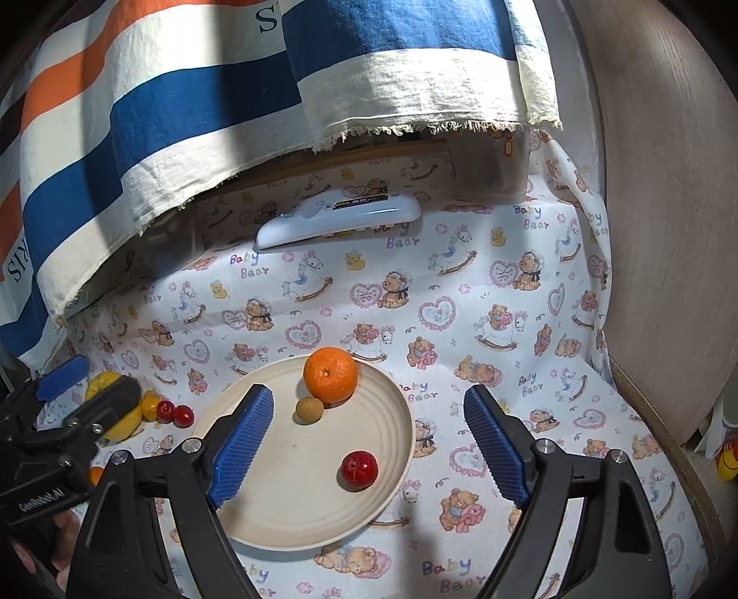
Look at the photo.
[request] What is the depth value of the large orange @ <330, 374> in centimeters? A rough figure will do. Write numbers in words.
[reply] Twenty-four centimetres.
[request] which one closer to camera, the red fruit @ <359, 470> or the small brown fruit @ <308, 409>?
[reply] The red fruit.
